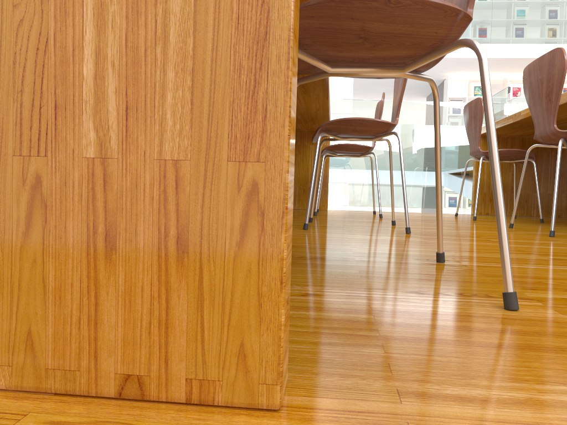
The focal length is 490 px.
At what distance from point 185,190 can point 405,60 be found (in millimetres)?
588

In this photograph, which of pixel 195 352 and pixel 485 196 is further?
pixel 485 196

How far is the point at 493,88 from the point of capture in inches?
397

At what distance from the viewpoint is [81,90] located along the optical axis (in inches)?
12.6

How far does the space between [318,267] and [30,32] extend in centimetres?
68

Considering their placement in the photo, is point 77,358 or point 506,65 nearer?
point 77,358

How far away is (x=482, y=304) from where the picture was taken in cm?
65

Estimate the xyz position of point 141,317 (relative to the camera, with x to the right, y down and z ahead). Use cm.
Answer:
(-9, 7, 32)

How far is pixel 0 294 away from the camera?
1.09 ft

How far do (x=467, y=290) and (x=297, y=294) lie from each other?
27 cm

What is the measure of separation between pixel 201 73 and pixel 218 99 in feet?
0.07

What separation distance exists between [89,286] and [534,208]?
365 centimetres

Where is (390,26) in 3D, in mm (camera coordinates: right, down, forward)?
(146, -255, 673)

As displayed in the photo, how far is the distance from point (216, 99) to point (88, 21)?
98mm

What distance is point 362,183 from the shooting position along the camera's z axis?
11.7 feet

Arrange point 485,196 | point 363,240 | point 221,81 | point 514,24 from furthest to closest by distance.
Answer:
1. point 514,24
2. point 485,196
3. point 363,240
4. point 221,81

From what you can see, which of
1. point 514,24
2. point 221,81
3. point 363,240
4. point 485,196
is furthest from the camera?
point 514,24

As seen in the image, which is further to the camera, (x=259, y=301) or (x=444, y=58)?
(x=444, y=58)

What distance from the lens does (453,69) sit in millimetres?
8656

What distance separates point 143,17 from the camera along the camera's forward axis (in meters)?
0.31

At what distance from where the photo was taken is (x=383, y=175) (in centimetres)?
355

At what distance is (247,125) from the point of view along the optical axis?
31 cm

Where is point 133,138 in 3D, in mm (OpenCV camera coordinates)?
(-97, -48, 318)
